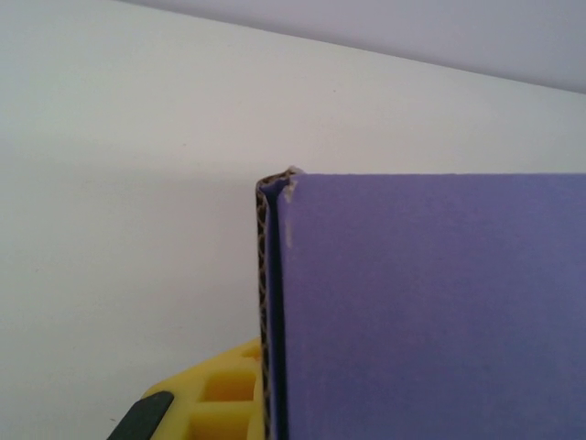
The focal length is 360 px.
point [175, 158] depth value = 11.5 inches
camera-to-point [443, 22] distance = 18.8 inches
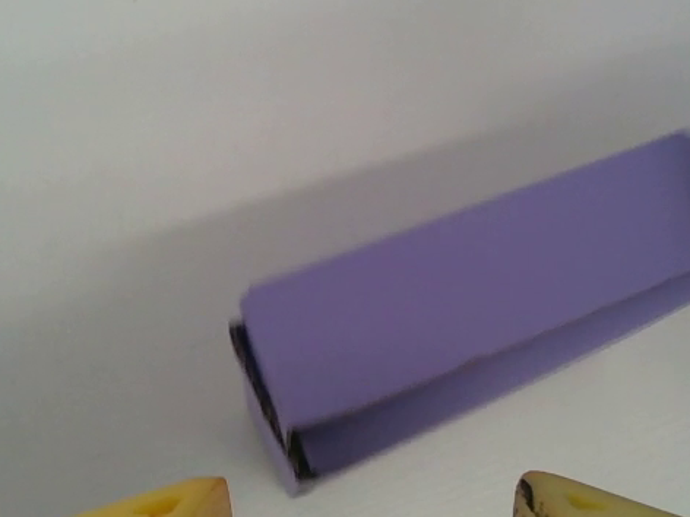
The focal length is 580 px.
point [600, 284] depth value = 6.0 inches
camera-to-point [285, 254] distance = 9.7 inches
